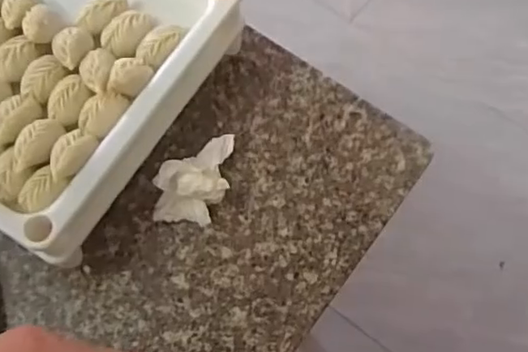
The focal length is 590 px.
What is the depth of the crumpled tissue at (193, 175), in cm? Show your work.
Opposite edges: (207, 142), (207, 226)
Real span ≈ 6.9 cm
Span in the image = 226 − 142 = 84 px
Depth = focal length × real span / span in the image = 590 × 6.9 / 84 = 48.5 cm
